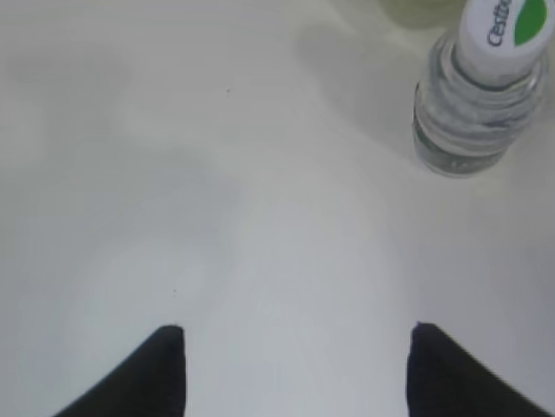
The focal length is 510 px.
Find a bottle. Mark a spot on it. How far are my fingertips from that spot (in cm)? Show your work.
Where the fingertips would meet: pixel (295, 361), depth ~ 12.0 cm
Bottle: pixel (479, 96), depth ~ 21.5 cm
Ahead = object depth - fingertip depth = 21.5 - 12.0 = 9.5 cm
Right of the fingertips ~ 7.8 cm
Down from the fingertips ~ -8.5 cm
Distance = sqrt(ahead**2 + right**2 + down**2) = sqrt(9.5**2 + 7.8**2 + (-8.5)**2) = 14.9 cm
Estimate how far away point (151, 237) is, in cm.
40.4
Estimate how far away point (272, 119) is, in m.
0.39
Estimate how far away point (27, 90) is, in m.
0.44
